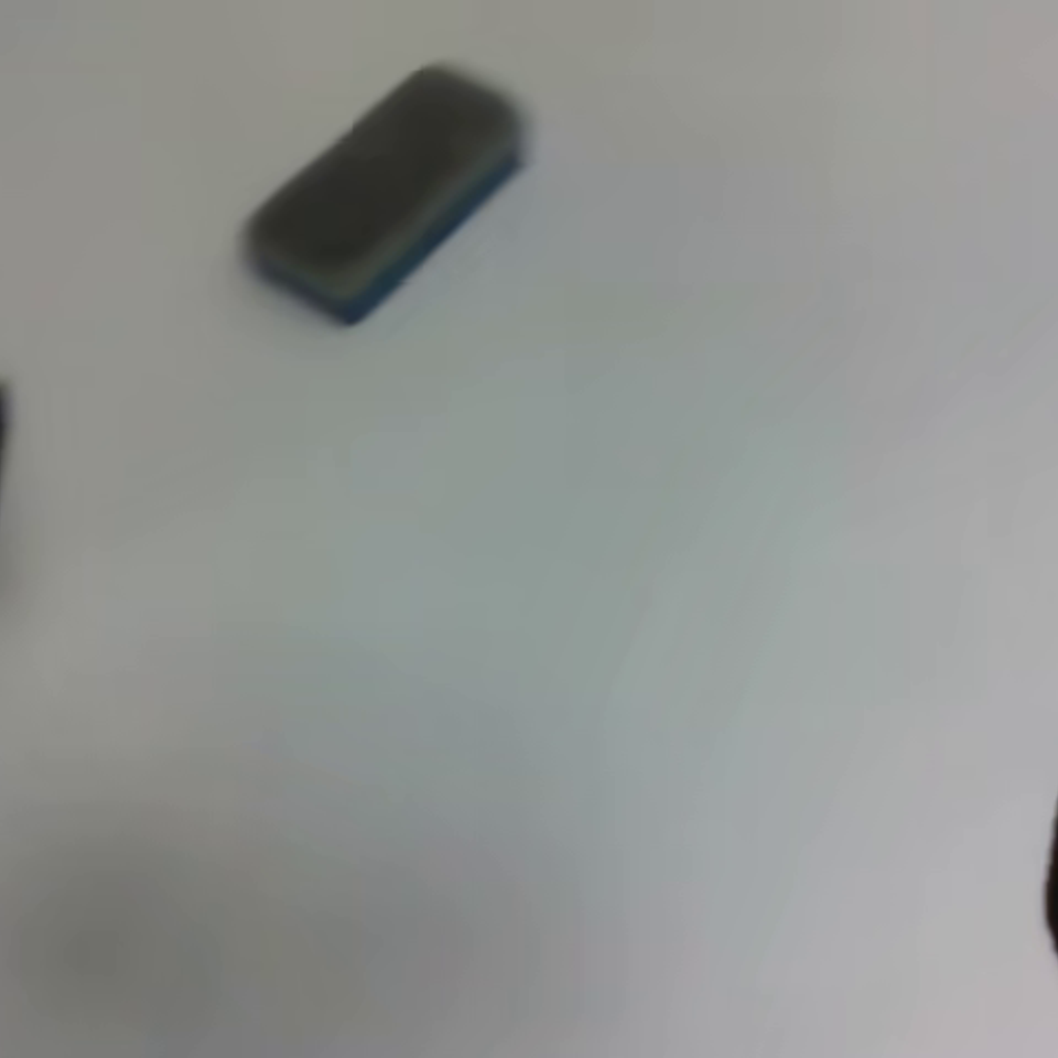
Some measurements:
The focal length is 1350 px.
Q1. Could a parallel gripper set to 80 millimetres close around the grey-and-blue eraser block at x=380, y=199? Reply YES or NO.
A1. YES.

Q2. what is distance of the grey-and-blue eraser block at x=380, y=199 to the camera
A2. 490 millimetres from the camera.

